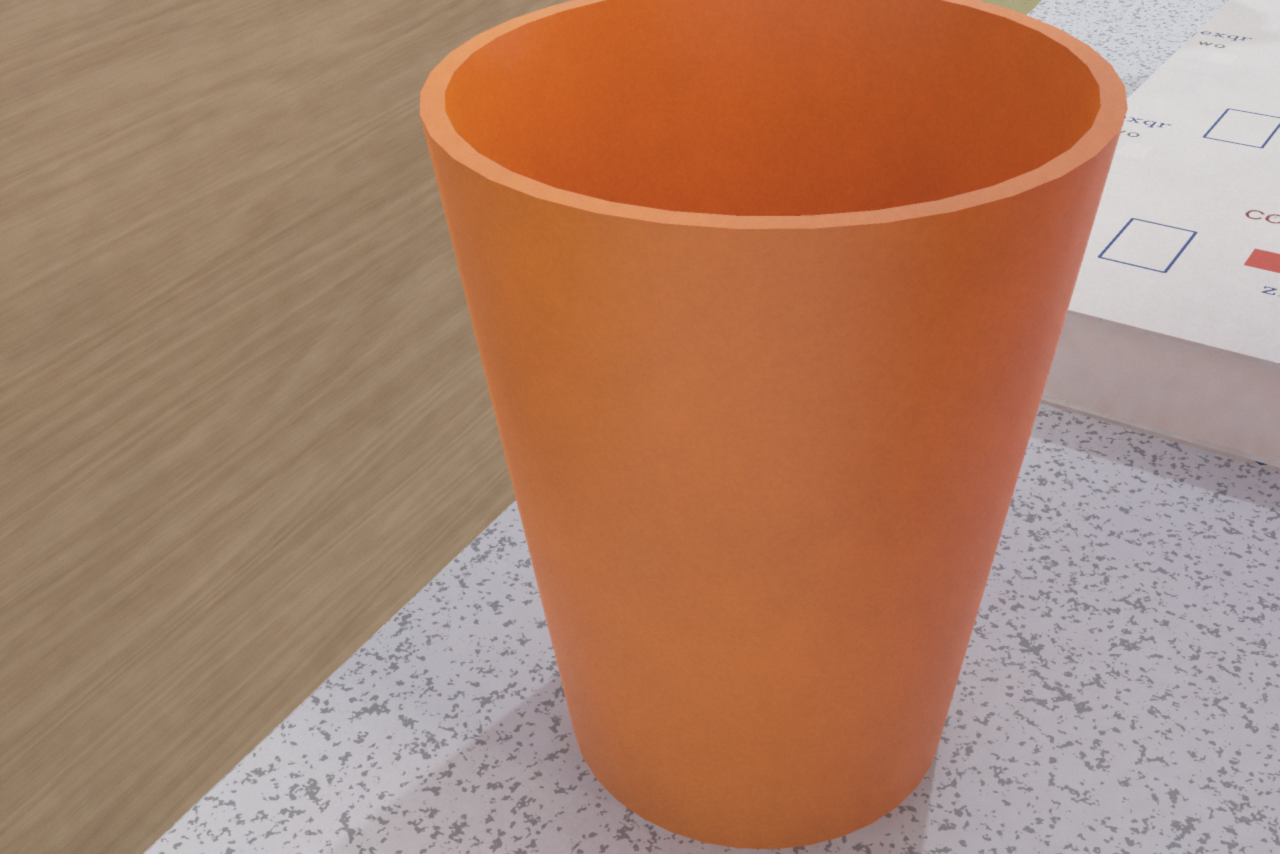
distance between the cup located at (767,369) and point (973,598) (centimeters): 6.2
sensor-to-point (14,435) distance (centimeters): 45.5
3D dist point (907,778) to point (1050,541) (centimeters): 7.4
camera range to the cup located at (767,369) (centimeters): 15.5
